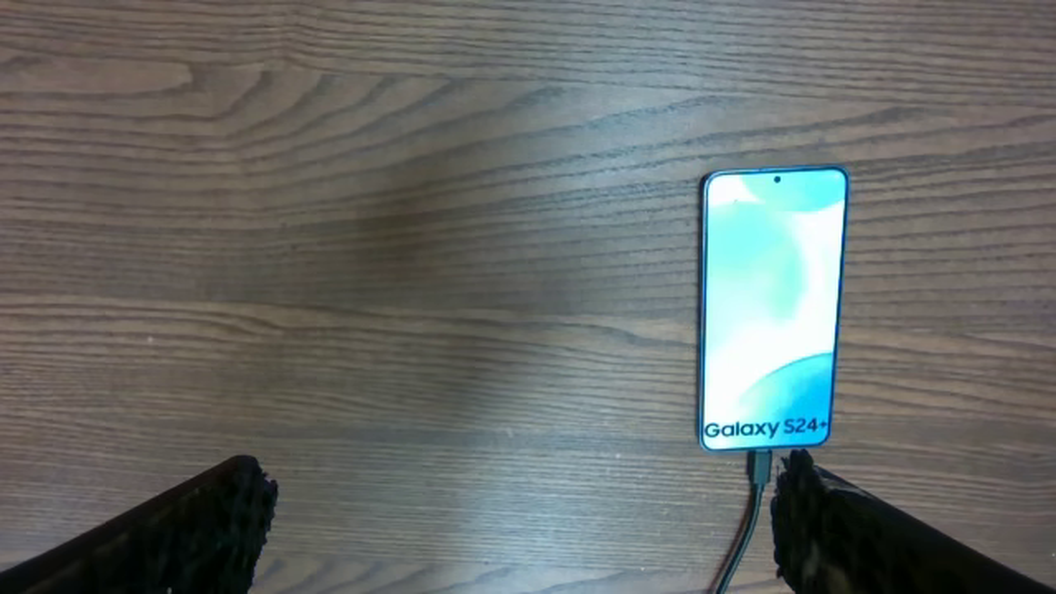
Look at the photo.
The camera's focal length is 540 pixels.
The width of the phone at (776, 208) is 7.5 centimeters.
